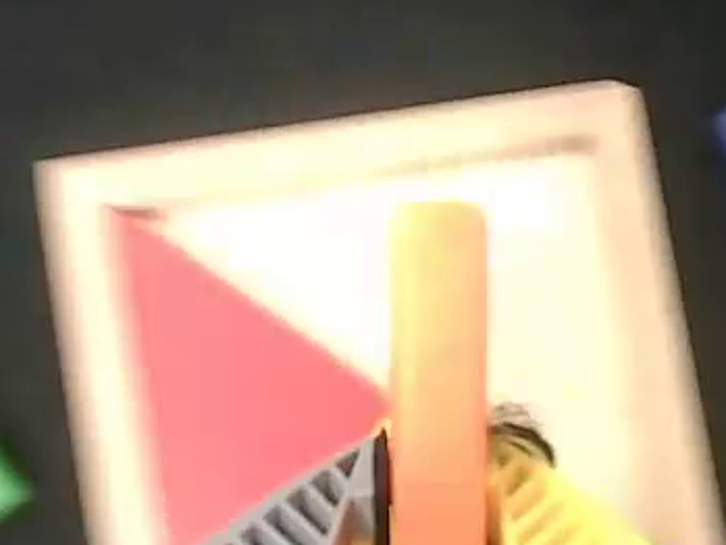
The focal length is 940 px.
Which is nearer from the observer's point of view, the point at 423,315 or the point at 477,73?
the point at 423,315

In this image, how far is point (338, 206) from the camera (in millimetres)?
195

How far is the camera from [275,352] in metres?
0.189

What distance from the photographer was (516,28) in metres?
0.205

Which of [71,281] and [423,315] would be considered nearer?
[423,315]

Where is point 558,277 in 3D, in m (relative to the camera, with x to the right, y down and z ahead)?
(0.041, 0.001, 0.196)

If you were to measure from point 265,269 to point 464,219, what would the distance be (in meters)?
0.093

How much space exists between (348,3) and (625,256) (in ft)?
0.259

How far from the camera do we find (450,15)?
0.204 m

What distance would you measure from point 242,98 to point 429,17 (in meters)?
0.043

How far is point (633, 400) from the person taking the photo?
0.637 ft

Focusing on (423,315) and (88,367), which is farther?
(88,367)

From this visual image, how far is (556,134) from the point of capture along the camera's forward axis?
0.199 meters

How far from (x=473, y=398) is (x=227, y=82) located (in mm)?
112

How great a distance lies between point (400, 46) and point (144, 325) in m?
0.078

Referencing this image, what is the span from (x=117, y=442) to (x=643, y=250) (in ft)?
0.371

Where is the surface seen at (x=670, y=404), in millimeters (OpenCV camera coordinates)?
(65, 28, 194)

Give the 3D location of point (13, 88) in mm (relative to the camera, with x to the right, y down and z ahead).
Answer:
(-68, -36, 194)

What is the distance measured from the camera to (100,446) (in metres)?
0.182

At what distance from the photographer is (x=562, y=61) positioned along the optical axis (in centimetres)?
20.5

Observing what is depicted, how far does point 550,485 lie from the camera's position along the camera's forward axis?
0.117 meters
